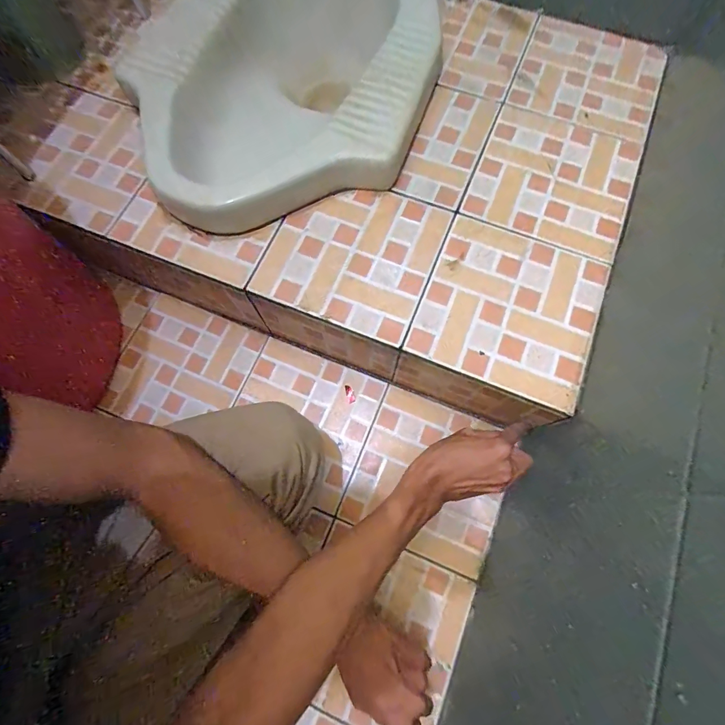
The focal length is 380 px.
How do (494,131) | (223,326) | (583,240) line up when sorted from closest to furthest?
1. (583,240)
2. (494,131)
3. (223,326)

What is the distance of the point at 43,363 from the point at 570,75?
35.31 inches

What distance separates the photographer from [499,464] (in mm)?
397

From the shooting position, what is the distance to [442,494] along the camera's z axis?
1.326ft

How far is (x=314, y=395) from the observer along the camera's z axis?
1.840ft

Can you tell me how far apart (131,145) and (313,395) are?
43.9 centimetres

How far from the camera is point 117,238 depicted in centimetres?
49.1

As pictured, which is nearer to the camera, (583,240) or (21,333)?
(583,240)

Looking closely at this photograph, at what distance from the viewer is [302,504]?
1.290ft

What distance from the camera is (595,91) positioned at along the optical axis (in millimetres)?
543

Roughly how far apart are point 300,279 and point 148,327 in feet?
1.033

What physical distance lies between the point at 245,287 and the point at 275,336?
0.136 meters

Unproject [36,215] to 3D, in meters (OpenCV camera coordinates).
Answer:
(-0.444, -0.200, 0.511)

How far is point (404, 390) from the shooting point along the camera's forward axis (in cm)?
55.3

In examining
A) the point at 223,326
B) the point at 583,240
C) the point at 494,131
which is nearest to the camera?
the point at 583,240

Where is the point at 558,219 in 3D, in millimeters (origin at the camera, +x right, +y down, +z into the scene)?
(250, -182, 478)

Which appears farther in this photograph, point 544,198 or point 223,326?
point 223,326

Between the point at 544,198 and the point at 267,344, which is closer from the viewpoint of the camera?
the point at 544,198

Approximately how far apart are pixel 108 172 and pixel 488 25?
2.028 ft

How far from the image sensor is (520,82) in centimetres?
54.5

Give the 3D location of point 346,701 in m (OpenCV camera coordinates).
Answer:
(-0.019, 0.406, 0.451)

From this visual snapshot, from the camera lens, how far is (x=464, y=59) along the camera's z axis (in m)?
0.555

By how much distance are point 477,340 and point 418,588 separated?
324 millimetres
